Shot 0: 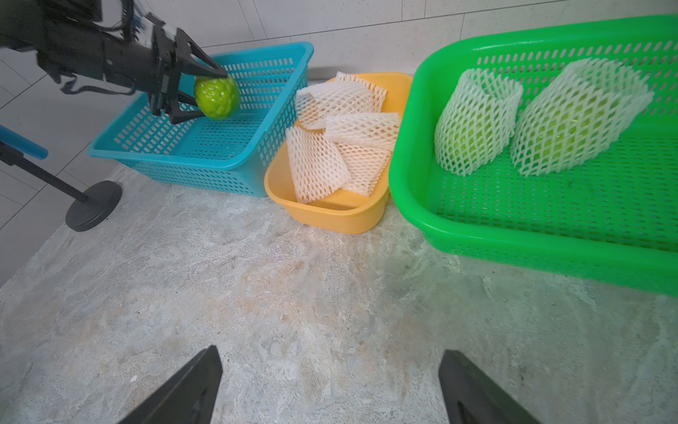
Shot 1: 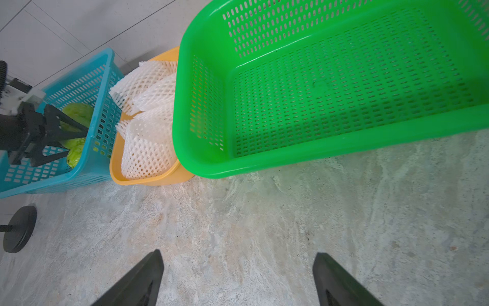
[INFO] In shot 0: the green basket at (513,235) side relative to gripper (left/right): right
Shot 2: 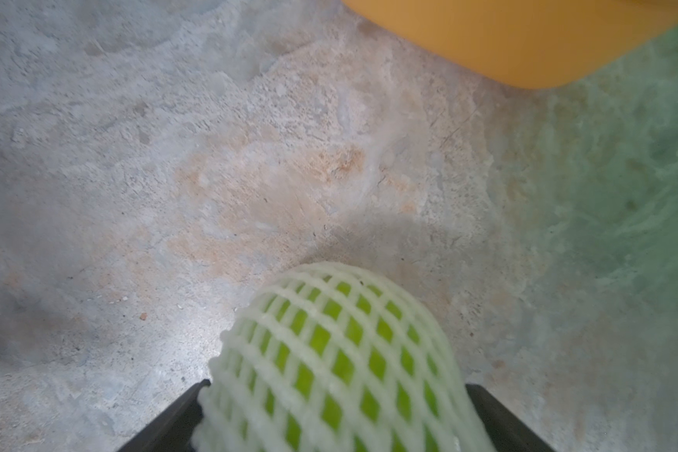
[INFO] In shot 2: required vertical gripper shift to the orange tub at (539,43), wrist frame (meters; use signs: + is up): 0.106
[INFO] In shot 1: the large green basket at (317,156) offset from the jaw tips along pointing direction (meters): 0.075
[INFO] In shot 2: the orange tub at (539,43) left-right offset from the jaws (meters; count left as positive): -0.068
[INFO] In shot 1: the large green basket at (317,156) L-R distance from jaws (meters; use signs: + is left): -0.070
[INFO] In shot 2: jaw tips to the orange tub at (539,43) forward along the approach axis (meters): 0.045
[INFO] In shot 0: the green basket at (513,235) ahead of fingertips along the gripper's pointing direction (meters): 0.086
